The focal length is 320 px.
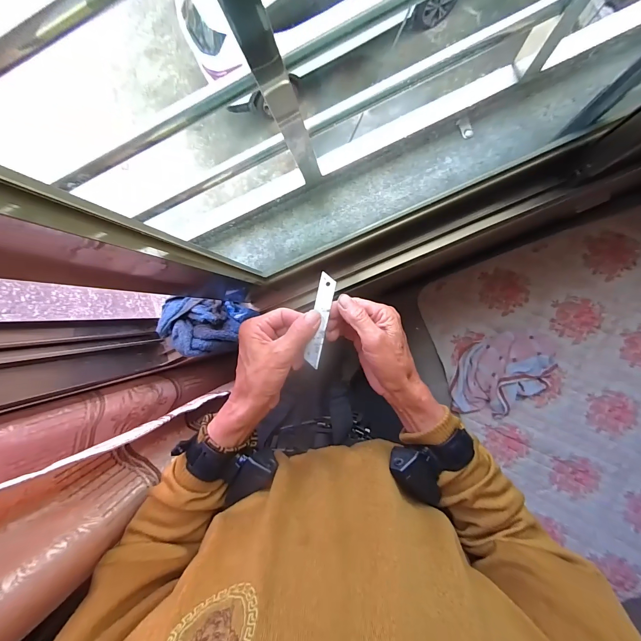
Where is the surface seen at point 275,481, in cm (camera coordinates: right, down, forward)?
(-4.3, 15.5, 30.3)

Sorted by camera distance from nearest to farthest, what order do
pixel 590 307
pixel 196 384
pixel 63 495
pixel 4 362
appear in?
pixel 63 495
pixel 4 362
pixel 196 384
pixel 590 307

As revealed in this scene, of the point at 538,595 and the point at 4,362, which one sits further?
the point at 4,362

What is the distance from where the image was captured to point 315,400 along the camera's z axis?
53.2 cm

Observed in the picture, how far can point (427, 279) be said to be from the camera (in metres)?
1.038

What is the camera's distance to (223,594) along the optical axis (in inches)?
7.71

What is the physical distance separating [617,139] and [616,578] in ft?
3.868

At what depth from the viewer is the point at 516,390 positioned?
2.887 ft

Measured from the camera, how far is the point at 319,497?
0.929ft

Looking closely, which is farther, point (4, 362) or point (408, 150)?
point (408, 150)

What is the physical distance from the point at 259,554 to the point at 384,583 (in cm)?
8.2

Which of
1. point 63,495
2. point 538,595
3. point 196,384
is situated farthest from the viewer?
point 196,384

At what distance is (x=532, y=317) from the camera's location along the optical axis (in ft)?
2.976

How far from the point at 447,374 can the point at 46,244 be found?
0.937 meters

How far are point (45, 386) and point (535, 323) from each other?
1.105 meters

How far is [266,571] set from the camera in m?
0.198

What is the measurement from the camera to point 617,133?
1.249ft

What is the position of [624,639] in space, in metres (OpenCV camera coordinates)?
(0.212, 0.222, 0.219)

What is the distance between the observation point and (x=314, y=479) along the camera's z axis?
311 mm

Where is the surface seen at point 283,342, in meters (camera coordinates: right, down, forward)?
(-0.038, 0.023, 0.321)

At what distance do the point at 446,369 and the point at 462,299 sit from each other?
0.211 metres

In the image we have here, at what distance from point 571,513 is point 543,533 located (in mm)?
812

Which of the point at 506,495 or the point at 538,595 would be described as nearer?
the point at 538,595
